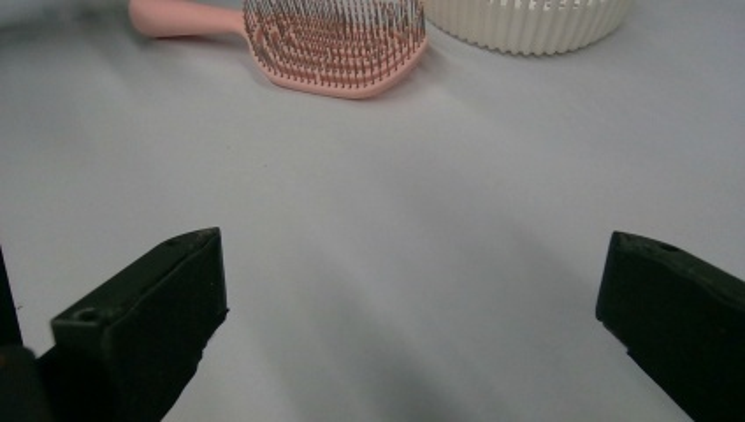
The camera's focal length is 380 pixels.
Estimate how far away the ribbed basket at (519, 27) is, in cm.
23.0
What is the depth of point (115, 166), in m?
0.221
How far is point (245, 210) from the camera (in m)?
0.193
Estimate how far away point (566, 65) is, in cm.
23.0
